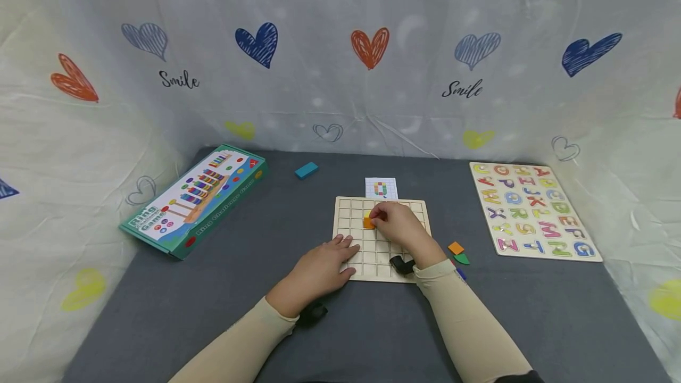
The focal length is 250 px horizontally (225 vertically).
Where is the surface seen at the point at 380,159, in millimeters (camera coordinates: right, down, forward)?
(106, -102, 739)

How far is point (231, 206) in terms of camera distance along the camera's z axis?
611mm

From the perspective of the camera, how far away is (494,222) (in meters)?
0.59

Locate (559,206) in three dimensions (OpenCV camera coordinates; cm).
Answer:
(52.3, 4.1, 61.1)

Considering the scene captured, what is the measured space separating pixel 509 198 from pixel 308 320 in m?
0.56

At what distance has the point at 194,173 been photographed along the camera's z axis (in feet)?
2.01

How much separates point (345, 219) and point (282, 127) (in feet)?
1.04

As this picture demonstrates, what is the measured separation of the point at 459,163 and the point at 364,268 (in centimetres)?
44.1

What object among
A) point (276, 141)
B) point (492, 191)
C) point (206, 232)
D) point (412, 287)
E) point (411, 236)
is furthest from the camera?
point (276, 141)

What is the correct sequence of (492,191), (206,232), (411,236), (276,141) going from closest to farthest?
1. (411,236)
2. (206,232)
3. (492,191)
4. (276,141)

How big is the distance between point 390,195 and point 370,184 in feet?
0.21

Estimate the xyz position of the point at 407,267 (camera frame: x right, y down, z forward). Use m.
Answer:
(0.128, 0.170, 0.504)

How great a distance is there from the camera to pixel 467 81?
0.53m

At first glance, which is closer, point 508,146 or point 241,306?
point 241,306

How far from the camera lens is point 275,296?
15.69 inches

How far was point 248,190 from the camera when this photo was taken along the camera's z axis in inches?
25.34

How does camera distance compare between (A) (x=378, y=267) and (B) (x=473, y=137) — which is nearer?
(A) (x=378, y=267)

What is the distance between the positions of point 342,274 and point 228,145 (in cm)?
47.6

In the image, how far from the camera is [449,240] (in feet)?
1.86

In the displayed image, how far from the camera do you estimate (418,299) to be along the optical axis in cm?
49.5

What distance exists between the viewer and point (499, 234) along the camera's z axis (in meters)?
0.57

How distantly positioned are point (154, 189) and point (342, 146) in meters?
0.48

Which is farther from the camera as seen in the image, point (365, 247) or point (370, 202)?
point (370, 202)
